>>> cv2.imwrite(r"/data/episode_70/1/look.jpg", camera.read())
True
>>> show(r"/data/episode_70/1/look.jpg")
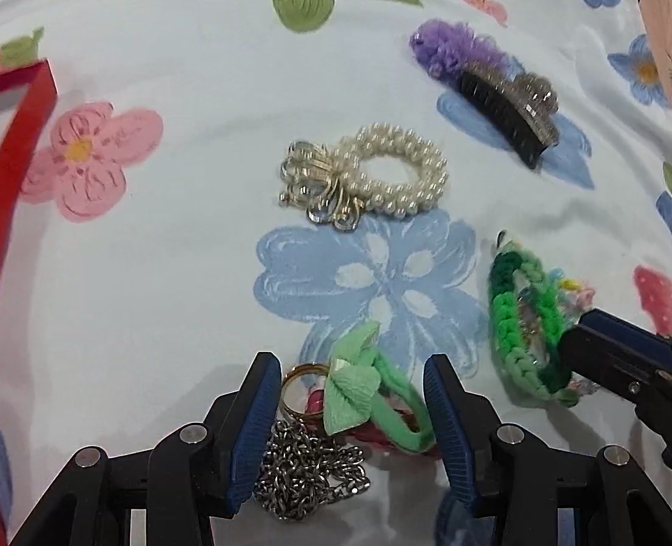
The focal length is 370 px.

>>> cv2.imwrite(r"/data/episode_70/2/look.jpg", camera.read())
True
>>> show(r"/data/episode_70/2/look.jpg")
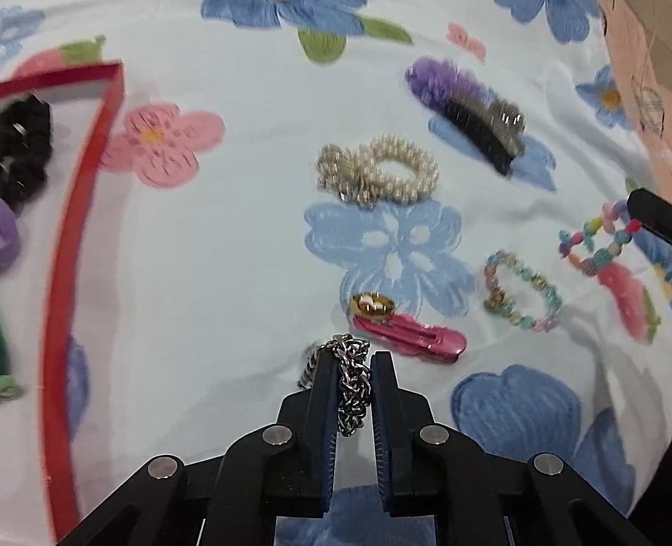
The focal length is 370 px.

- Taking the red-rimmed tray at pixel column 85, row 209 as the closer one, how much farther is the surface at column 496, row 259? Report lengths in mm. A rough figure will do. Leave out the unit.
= 78
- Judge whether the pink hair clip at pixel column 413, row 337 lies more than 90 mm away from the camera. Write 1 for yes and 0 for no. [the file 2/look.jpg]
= 1
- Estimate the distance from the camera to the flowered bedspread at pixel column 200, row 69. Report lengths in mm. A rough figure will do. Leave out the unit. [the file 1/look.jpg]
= 187
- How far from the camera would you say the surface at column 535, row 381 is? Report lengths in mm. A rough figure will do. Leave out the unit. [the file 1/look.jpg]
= 143
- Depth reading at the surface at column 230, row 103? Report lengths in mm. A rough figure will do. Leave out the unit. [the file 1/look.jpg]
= 182
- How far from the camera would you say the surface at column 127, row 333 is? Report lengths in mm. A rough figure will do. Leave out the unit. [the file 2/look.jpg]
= 146
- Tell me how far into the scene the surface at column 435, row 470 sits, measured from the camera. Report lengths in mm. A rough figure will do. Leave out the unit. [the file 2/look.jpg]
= 70
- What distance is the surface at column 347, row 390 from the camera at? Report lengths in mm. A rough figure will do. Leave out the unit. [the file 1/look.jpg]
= 116
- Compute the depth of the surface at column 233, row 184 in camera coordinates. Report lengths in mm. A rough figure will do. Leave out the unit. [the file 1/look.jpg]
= 163
